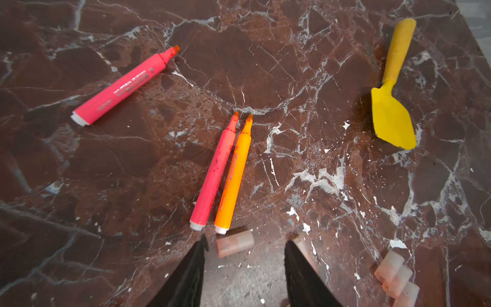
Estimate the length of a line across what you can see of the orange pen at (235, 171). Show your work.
Actual size: about 12.6 cm
Edges: (219, 233), (251, 114)
Apparent size = sqrt((251 - 219)^2 + (233 - 114)^2) = 123 px
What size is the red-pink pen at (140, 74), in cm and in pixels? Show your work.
Actual size: about 12.2 cm
Edges: (76, 122), (178, 47)
Apparent size = sqrt((178 - 76)^2 + (122 - 47)^2) = 127 px
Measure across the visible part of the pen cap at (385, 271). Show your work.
Actual size: about 3.7 cm
Edges: (379, 281), (398, 254)
Apparent size = sqrt((398 - 379)^2 + (281 - 254)^2) = 33 px
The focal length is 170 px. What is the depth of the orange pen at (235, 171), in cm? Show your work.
Depth = focal length * actual size / apparent size = 170 * 12.6 / 123 = 17.4 cm
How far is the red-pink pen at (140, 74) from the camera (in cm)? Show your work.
Depth = focal length * actual size / apparent size = 170 * 12.2 / 127 = 16.3 cm
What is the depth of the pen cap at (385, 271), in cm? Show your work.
Depth = focal length * actual size / apparent size = 170 * 3.7 / 33 = 19.1 cm
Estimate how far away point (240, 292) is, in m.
0.171
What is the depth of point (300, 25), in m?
0.255
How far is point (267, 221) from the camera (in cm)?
19.1
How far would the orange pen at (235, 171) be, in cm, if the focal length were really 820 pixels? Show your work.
Depth = focal length * actual size / apparent size = 820 * 12.6 / 123 = 84.0 cm
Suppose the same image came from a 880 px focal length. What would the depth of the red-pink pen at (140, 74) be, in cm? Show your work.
Depth = focal length * actual size / apparent size = 880 * 12.2 / 127 = 84.5 cm
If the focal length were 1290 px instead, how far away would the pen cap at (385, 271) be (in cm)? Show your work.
Depth = focal length * actual size / apparent size = 1290 * 3.7 / 33 = 144.6 cm
